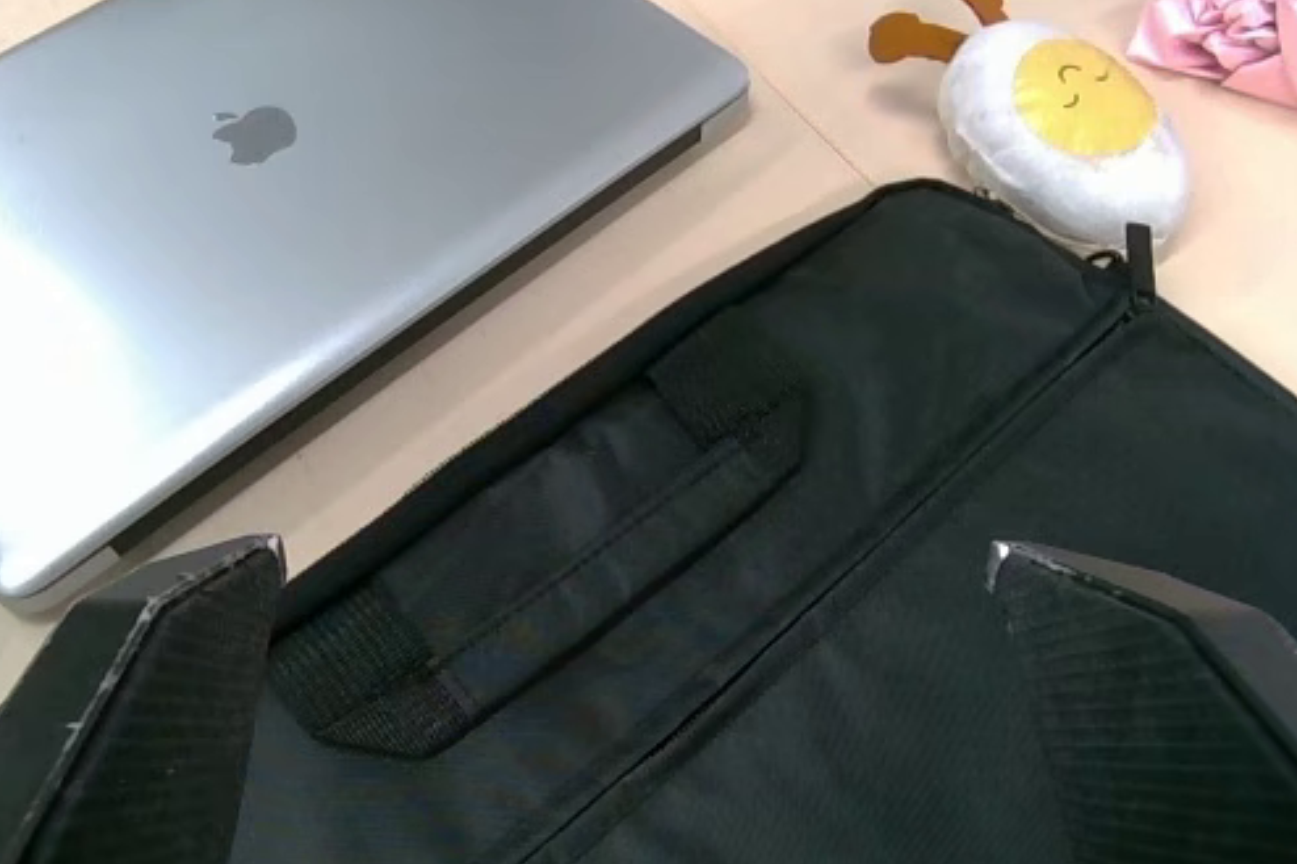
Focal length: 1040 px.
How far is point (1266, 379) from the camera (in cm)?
30.1
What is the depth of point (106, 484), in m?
0.289
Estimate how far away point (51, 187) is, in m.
0.355
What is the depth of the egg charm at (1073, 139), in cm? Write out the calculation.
Actual span ~ 12.7 cm
Opposite edges: (888, 18), (1185, 212)
Span in pixels = sqrt((1185 - 888)**2 + (212 - 18)**2) = 355 px
Distance from the camera = focal length * actual span / span in pixels = 1040 * 12.7 / 355 = 37.2 cm
